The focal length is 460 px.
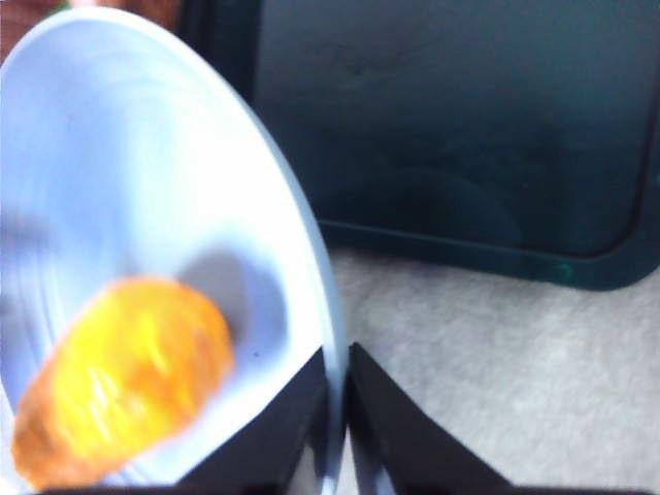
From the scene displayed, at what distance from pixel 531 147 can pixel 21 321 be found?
24.1cm

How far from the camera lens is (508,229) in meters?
0.180

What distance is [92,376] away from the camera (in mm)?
165

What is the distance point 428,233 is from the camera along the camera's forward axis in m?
0.199

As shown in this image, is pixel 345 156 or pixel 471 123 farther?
pixel 345 156

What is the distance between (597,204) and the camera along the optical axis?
0.165 meters

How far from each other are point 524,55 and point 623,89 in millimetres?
39

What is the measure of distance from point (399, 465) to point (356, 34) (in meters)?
0.209

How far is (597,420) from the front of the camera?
0.162 meters

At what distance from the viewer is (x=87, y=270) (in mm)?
210

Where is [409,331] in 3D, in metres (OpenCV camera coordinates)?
(0.031, 0.037, 0.203)

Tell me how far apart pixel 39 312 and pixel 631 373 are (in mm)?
249

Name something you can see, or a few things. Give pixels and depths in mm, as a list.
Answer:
- corn (125, 383): 164 mm
- plate (125, 155): 181 mm

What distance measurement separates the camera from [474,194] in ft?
0.622

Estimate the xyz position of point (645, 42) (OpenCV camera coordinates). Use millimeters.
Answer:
(106, -70, 160)

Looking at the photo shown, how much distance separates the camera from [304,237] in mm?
106

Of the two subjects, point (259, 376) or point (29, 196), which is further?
point (29, 196)

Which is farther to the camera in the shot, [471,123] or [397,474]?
[471,123]
